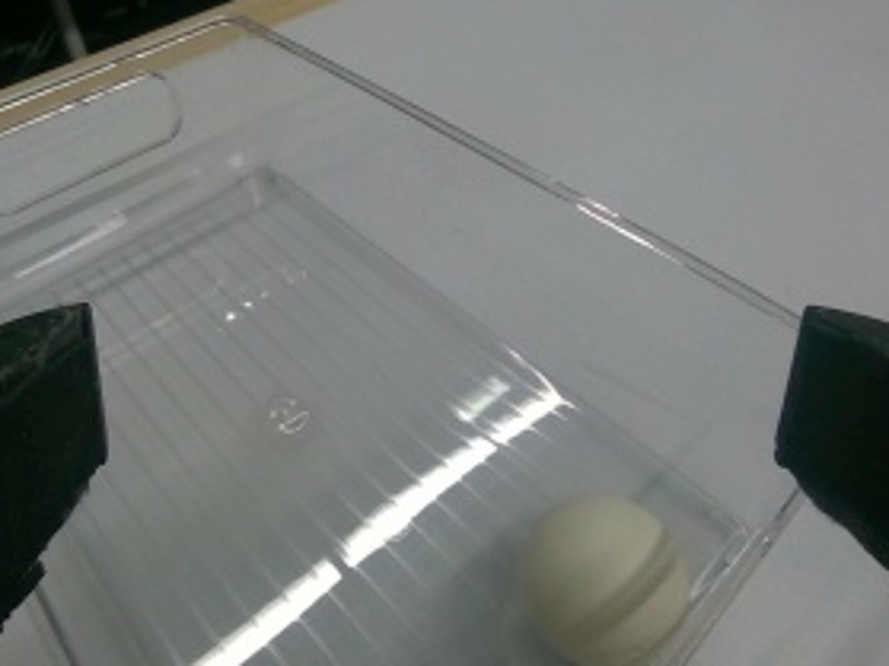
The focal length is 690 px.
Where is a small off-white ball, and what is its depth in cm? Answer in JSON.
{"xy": [600, 565], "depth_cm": 15.8}
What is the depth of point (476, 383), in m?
0.239
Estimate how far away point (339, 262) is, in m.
0.285
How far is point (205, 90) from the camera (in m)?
0.392
